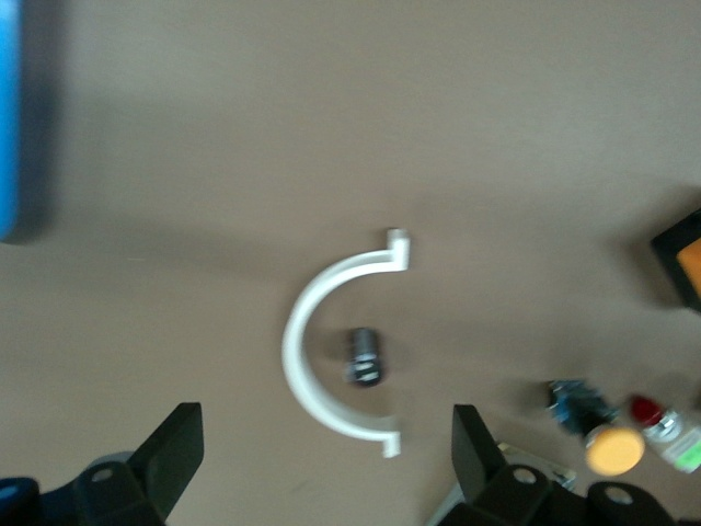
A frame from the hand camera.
In image terms, is the needed movement of the white C-shaped clip to the left or to the right to align it with the gripper?
Right
Please indicate whether the capacitor is to the left or right of the robot's gripper in the image.
Right
